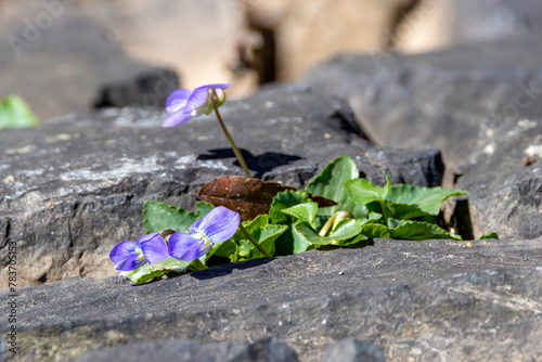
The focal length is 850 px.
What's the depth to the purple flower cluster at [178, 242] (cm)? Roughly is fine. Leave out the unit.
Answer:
21
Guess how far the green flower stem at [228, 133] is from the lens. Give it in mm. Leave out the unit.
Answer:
235
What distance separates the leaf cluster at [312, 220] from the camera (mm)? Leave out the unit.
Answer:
229
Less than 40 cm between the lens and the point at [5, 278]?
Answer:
yes
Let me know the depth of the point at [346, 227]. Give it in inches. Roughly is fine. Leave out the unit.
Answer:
9
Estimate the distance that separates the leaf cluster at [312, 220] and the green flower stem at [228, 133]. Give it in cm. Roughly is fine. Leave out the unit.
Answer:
3
